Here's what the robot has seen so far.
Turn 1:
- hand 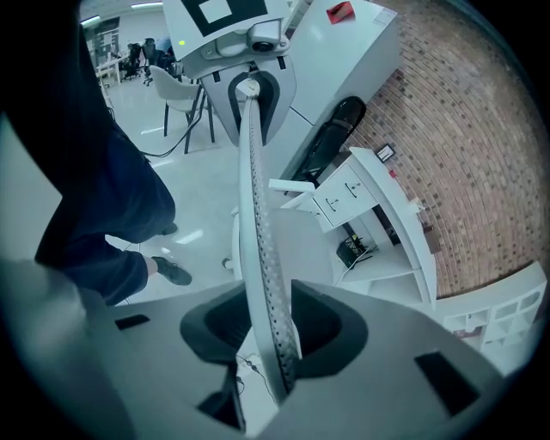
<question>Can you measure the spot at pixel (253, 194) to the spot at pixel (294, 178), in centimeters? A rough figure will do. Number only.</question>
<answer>104</answer>
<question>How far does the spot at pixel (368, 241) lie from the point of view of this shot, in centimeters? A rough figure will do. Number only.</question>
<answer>118</answer>
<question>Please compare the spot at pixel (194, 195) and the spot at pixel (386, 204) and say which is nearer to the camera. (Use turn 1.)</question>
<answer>spot at pixel (386, 204)</answer>
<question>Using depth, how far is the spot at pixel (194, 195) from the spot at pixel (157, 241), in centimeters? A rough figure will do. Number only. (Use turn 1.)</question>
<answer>42</answer>
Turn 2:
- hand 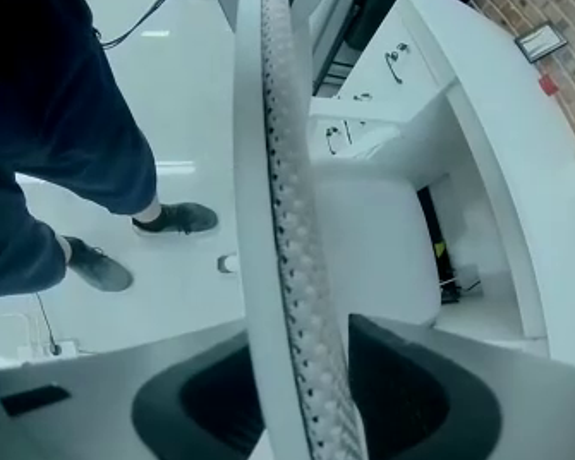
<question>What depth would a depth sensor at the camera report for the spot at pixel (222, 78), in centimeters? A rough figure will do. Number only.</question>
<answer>103</answer>
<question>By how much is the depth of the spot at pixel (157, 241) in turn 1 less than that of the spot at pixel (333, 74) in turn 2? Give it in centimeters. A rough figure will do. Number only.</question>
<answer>32</answer>
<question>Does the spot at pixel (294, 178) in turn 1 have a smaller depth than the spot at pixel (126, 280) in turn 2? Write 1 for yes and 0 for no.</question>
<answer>0</answer>
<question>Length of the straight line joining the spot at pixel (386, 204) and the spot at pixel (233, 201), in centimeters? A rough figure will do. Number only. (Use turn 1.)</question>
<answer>103</answer>
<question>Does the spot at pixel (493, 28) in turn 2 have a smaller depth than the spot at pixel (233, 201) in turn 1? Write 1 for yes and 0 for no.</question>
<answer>1</answer>
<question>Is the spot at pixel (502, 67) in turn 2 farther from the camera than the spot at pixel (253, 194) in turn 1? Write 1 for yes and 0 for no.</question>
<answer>1</answer>
